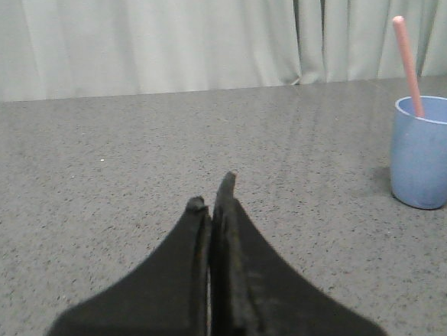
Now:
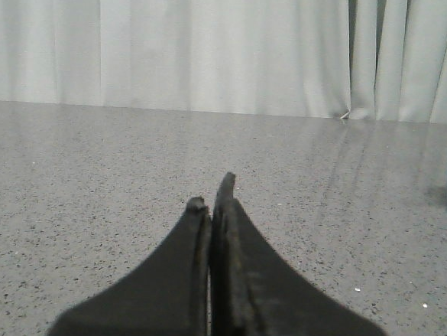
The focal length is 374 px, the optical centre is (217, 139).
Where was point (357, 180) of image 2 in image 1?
[307, 168]
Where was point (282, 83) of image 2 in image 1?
[231, 55]
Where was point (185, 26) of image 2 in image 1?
[121, 6]
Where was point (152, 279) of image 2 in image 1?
on the gripper
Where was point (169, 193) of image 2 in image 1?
[122, 216]
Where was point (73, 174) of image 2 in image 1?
[20, 204]
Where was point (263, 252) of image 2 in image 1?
on the gripper
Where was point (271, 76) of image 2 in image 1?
[219, 50]
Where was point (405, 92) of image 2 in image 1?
[352, 52]
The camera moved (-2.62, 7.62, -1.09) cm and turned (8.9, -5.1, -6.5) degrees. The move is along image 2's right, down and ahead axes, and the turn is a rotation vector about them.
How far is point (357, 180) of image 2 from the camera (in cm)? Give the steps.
Same point in image 1: (307, 168)
Lens distortion: small
With the camera's turn undone = (307, 168) rotated by (-8.9, 5.1, 6.5) degrees = (339, 242)
Shift in y = 242 - 180 = 62 px
Pixels from centre = 242 - 139 = 103 px
Depth = (focal length × move down - pixels from centre × move ahead) / shift = (374 × 7.62 - 103 × (-1.09)) / 62 = (2849.88 - (-112.27)) / 62 = 2962.15 / 62 = 47.8 cm
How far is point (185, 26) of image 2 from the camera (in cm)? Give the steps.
Same point in image 1: (121, 6)
Lens distortion: small
With the camera's turn undone = (121, 6) rotated by (-8.9, 5.1, 6.5) degrees = (171, 63)
Shift in y = 63 - 26 = 37 px
Pixels from centre = 63 - 139 = -76 px
Depth = (focal length × move down - pixels from centre × move ahead) / shift = (374 × 7.62 - (-76) × (-1.09)) / 37 = (2849.88 - 82.84) / 37 = 2767.04 / 37 = 74.8 cm
